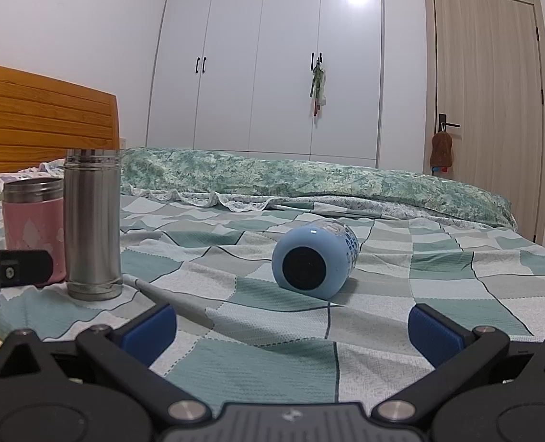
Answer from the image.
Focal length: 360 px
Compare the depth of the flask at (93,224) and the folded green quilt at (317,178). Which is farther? folded green quilt
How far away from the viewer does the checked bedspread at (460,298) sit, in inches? 13.8
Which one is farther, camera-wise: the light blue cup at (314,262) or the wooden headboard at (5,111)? wooden headboard
